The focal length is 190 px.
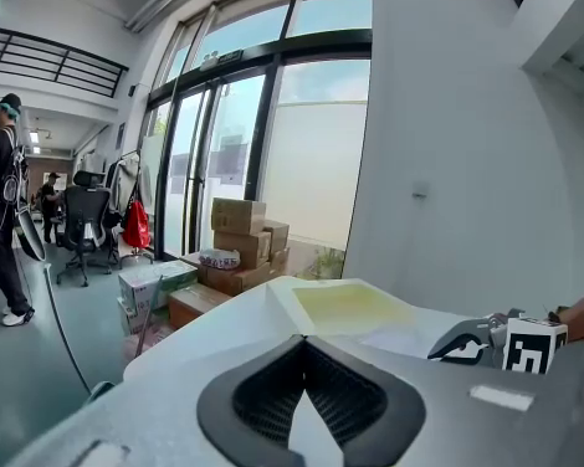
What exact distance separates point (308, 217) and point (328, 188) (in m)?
0.287

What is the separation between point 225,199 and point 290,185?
2.555 feet

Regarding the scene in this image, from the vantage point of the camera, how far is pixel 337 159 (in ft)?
4.601

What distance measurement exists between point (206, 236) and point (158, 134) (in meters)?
1.932

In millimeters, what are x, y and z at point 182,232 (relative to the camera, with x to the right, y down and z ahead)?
(-1325, -20, 2090)

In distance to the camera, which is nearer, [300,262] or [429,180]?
[429,180]

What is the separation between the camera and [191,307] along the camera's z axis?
2.071ft

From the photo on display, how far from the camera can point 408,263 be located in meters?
0.997

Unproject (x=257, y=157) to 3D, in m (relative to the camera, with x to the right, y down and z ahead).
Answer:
(-0.310, -0.695, 1.638)

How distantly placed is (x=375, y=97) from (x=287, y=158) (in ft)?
2.755

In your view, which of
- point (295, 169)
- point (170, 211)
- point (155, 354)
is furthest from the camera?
point (170, 211)

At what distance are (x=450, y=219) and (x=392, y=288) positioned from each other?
0.544 meters

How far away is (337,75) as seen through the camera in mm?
1372

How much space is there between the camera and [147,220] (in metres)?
2.132

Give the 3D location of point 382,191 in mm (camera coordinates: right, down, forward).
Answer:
(530, -252, 1035)

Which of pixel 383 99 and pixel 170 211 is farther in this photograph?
pixel 170 211

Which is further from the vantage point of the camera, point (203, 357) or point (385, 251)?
point (385, 251)

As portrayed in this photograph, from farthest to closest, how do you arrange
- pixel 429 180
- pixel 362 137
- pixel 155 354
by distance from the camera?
pixel 362 137
pixel 429 180
pixel 155 354

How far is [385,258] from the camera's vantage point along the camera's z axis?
104.7cm

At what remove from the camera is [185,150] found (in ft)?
6.854

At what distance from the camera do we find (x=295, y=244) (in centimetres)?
158.9

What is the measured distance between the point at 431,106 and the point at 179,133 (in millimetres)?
2719

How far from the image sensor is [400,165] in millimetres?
983
